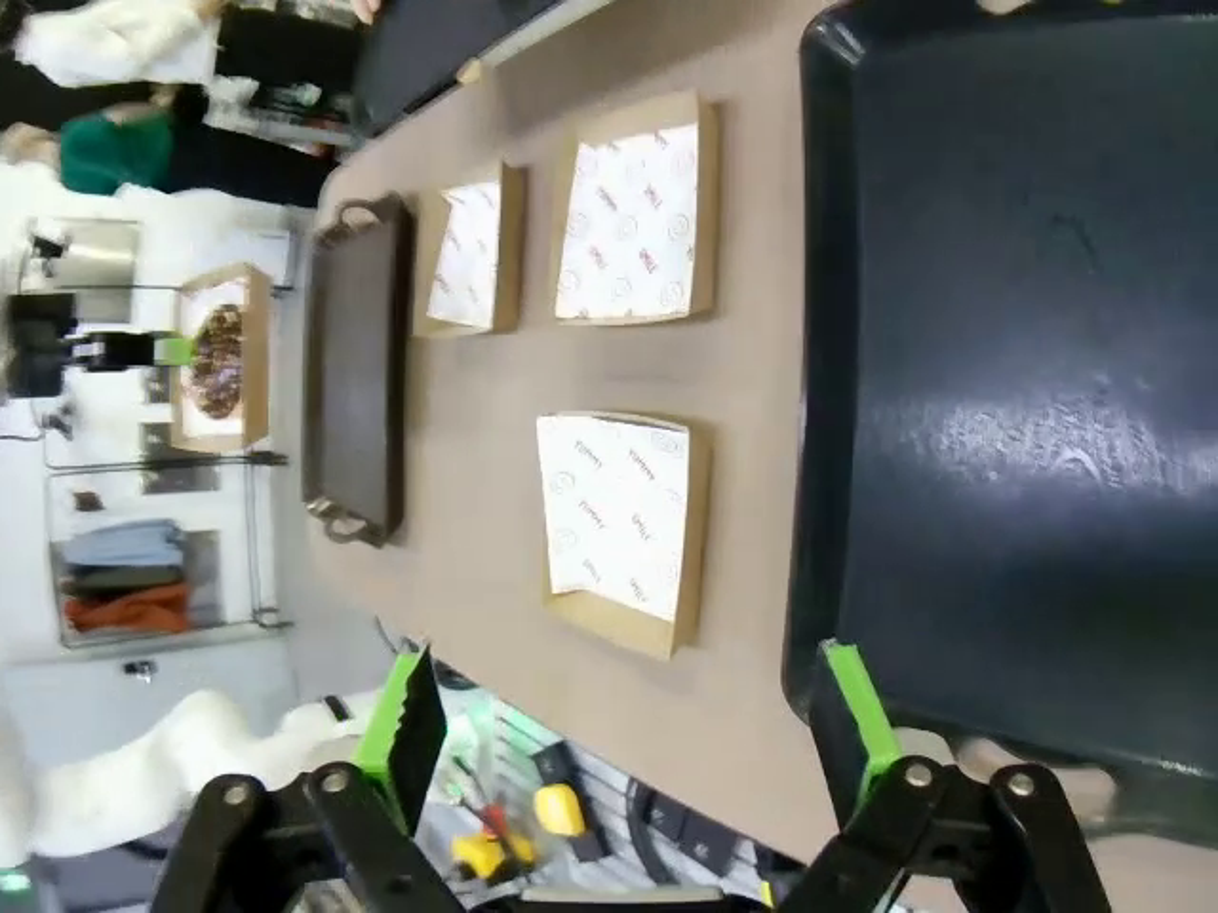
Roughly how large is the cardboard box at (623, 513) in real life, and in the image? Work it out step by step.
Actual size ≈ 14.9 cm
Endpoints: (623, 415), (623, 645)
Size in the image = 645 - 415 = 230 px
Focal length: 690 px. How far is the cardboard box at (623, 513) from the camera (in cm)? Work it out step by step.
Depth = focal length × actual size / size in the image = 690 × 14.9 / 230 = 44.7 cm
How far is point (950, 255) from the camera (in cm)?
29.1
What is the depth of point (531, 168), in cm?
52.5
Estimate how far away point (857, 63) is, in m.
0.314
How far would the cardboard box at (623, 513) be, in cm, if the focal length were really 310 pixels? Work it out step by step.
Depth = focal length × actual size / size in the image = 310 × 14.9 / 230 = 20.1 cm
